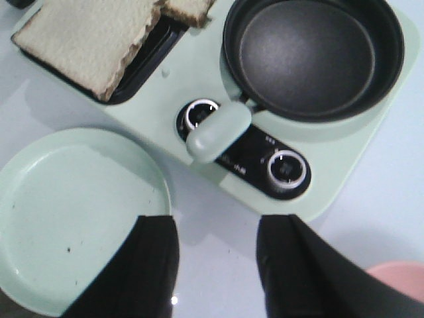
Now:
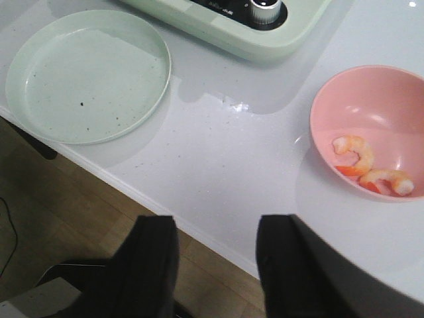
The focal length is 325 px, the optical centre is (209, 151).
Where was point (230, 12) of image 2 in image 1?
[243, 171]
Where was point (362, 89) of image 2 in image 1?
[387, 273]
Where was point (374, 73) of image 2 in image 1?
[403, 267]
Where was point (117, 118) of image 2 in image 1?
hidden
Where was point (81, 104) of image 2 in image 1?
[68, 249]
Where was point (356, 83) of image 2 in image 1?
[381, 271]
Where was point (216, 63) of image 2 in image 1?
[222, 196]
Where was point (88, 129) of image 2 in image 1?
[77, 283]
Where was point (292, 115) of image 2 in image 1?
hidden
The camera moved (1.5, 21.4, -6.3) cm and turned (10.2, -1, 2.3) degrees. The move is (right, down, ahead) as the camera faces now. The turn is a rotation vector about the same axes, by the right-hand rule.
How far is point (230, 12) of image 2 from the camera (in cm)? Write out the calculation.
Same point in image 1: (243, 171)
Lens distortion: small
Corrected for the turn = (243, 171) rotated by (-10.2, 1, -2.3) degrees = (252, 229)
Shift in y = 229 - 12 = 217 px
Pixels from centre = 229 - 151 = 78 px
Depth = (focal length * move down - pixels from centre * move ahead) / shift = (325 * 21.4 - 78 * (-6.3)) / 217 = (6955 - (-491.4)) / 217 = 7446.4 / 217 = 34.3 cm
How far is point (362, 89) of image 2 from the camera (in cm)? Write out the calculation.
Same point in image 1: (387, 273)
Lens distortion: small
Corrected for the turn = (387, 273) rotated by (-10.2, 1, -2.3) degrees = (417, 338)
Shift in y = 338 - 89 = 249 px
Pixels from centre = 338 - 151 = 187 px
Depth = (focal length * move down - pixels from centre * move ahead) / shift = (325 * 21.4 - 187 * (-6.3)) / 249 = (6955 - (-1178.1)) / 249 = 8133.1 / 249 = 32.7 cm
